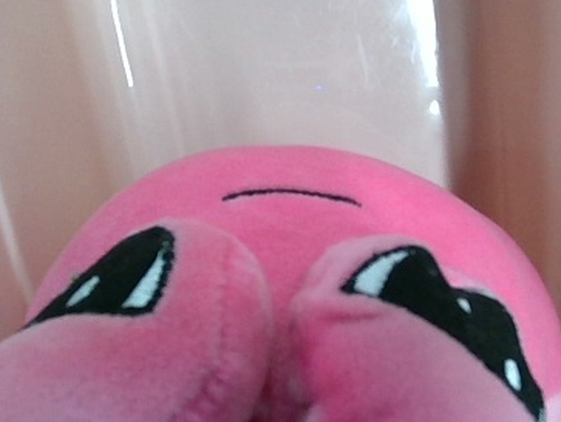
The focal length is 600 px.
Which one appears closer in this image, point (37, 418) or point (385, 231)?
point (37, 418)

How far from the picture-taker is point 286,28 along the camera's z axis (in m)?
0.301

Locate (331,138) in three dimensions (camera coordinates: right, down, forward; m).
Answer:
(0.027, -0.037, 0.311)

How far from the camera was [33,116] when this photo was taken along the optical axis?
27.0 cm

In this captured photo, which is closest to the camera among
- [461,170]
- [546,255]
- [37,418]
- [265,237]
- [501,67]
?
[37,418]

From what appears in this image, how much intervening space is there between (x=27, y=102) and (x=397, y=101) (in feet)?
0.559

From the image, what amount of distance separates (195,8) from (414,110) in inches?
4.63

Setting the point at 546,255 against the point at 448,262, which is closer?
the point at 448,262

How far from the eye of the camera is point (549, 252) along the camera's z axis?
249 mm

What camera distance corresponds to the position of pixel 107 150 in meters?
0.315

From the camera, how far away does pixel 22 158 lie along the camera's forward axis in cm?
26.0

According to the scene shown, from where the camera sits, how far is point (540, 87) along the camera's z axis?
250 mm

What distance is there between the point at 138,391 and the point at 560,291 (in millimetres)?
195

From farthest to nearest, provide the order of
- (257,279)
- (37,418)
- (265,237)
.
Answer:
(265,237), (257,279), (37,418)

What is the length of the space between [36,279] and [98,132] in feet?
0.282

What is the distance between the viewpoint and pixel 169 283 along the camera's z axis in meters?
0.115

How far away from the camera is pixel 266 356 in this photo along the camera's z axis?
116 millimetres

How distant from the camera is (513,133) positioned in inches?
10.87

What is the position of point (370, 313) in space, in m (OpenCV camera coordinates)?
(0.017, 0.020, 0.112)

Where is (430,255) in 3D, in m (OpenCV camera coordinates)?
(0.032, 0.009, 0.124)

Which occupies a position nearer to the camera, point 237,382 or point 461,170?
point 237,382

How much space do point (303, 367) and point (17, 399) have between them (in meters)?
0.050

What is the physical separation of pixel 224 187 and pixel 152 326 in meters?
0.058
